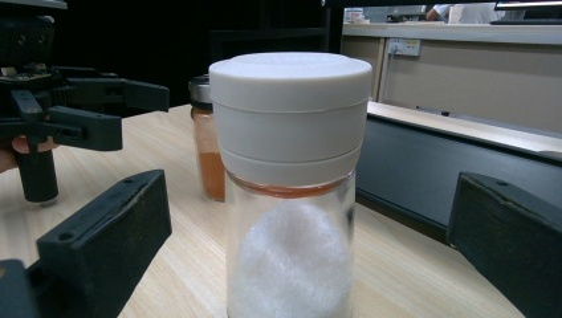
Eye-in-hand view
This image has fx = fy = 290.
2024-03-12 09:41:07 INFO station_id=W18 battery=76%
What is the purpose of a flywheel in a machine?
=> A flywheel stores rotational energy and helps to keep the speed of the machine steady.
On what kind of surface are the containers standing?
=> A light wood-grain tabletop.
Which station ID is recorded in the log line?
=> The station ID is W18.
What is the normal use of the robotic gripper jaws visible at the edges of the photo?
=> They are normally used to grasp and hold objects.
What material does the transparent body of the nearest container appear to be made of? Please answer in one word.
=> Glass
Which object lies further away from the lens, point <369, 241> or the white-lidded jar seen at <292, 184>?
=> point <369, 241>
